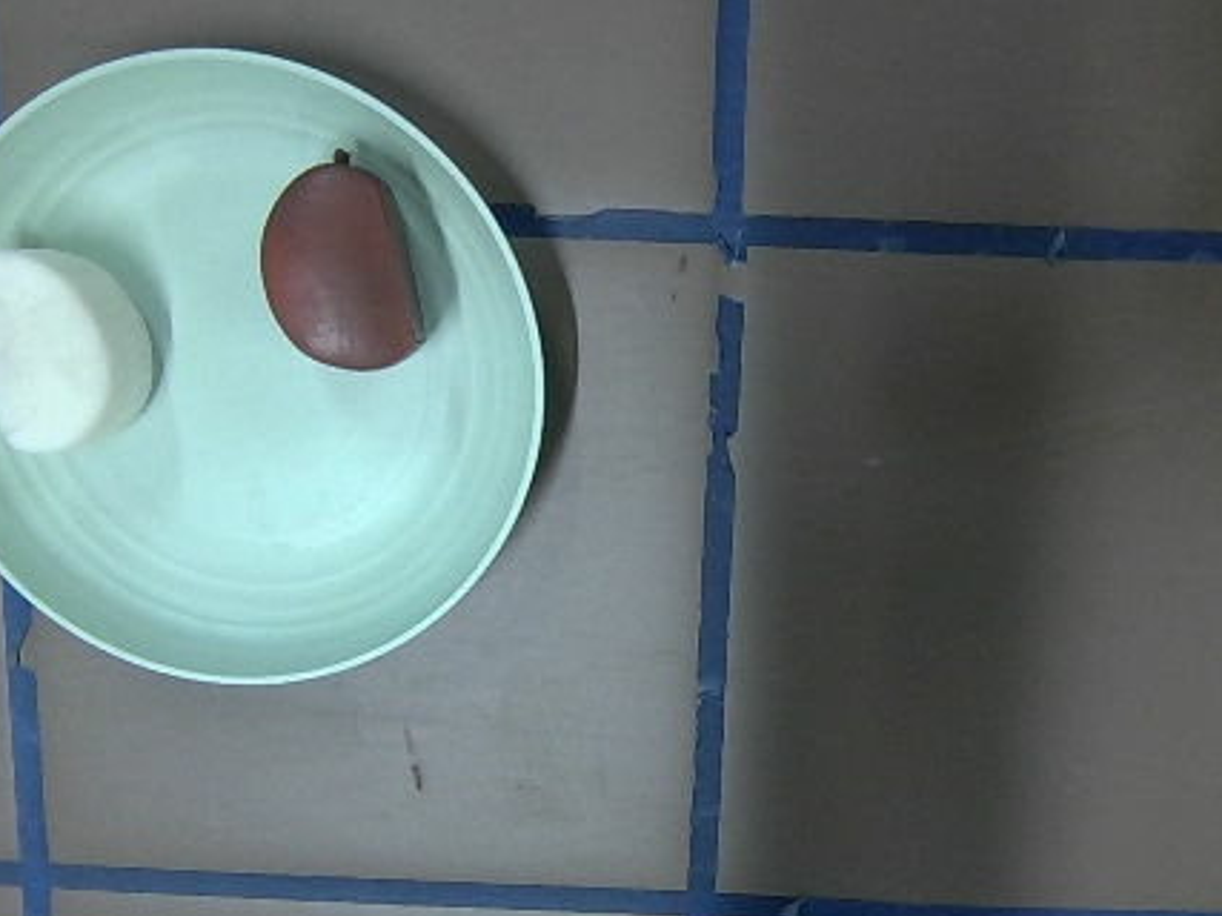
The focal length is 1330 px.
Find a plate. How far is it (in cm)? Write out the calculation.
Location: (290, 513)
Edge pixels: (11, 581), (440, 151)
Span in the image = √((440 - 11)² + (581 - 151)²) = 607 px
Actual span ≈ 19.9 cm
Distance from the camera = focal length × actual span / span in the image = 1330 × 19.9 / 607 = 43.6 cm
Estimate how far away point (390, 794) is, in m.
0.473
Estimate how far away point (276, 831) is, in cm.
47.7
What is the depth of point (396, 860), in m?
0.479
